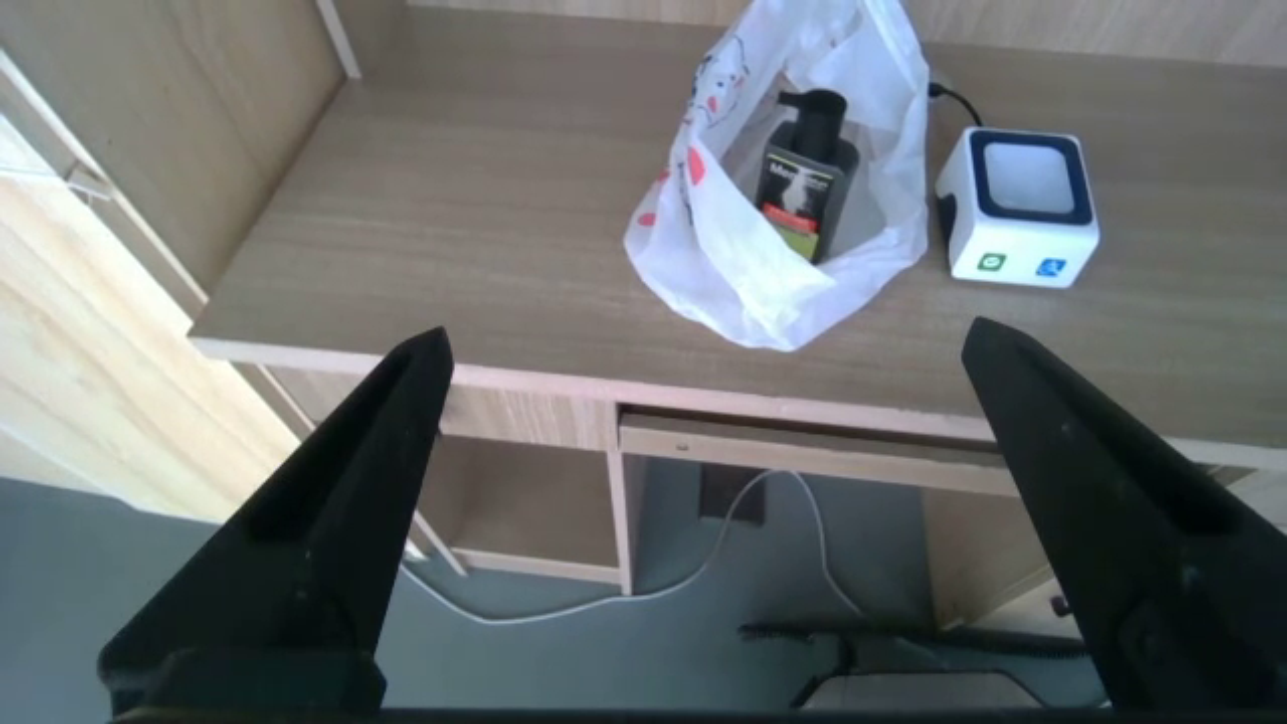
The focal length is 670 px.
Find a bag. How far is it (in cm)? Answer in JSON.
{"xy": [692, 240], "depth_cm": 46.8}
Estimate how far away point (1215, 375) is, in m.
0.470
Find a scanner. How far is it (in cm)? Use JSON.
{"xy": [1026, 202], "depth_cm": 48.4}
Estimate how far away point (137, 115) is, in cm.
44.7
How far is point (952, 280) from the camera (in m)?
0.515
